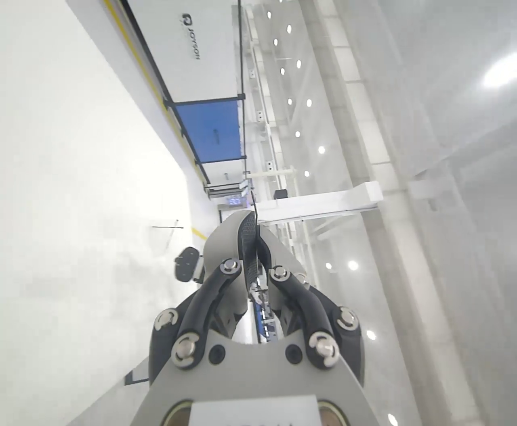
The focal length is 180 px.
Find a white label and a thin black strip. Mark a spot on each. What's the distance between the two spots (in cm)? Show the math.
White label: at (286, 410), depth ≈ 4.5 cm
Thin black strip: at (144, 46), depth ≈ 172.7 cm
Gap in the image plane ≈ 209.0 cm
Depth gap = 172.7 − 4.5 = 168.2 cm
Distance = √(gap in the image plane² + depth gap²) = √(209.0² + 168.2²) = 268.3 cm
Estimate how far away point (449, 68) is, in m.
2.096
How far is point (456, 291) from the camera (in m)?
2.504
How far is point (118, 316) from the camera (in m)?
0.297
